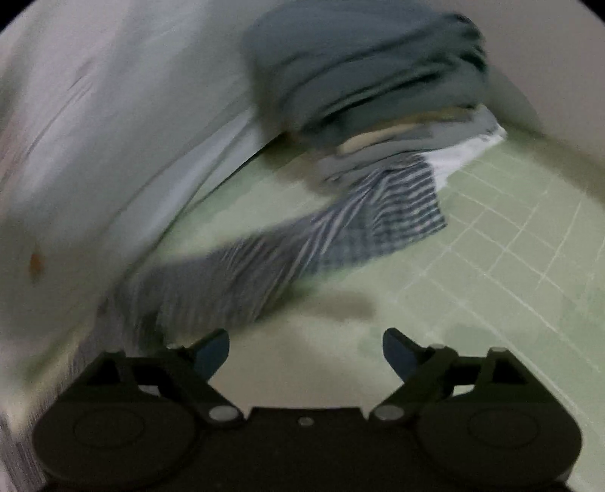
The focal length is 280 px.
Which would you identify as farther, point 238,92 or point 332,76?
point 238,92

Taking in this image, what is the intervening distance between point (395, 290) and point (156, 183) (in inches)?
14.17

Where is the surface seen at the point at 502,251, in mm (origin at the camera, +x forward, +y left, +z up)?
(208, -174, 9)

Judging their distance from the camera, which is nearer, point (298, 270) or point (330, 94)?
point (330, 94)

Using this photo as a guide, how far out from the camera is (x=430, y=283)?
219mm

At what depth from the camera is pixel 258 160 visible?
46.7 cm

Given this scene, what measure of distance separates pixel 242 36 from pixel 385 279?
35.9 cm

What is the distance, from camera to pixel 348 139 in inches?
9.51

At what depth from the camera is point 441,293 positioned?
20.9 centimetres

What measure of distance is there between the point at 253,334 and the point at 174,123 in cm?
29.5

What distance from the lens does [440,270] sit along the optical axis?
0.729 ft

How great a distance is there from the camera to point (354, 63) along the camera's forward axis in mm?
179

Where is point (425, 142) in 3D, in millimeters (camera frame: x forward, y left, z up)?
(234, -112, 113)

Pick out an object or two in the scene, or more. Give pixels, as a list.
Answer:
- white wall [545,56]

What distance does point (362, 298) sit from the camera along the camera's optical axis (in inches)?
9.25

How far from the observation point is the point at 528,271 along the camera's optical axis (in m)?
0.186
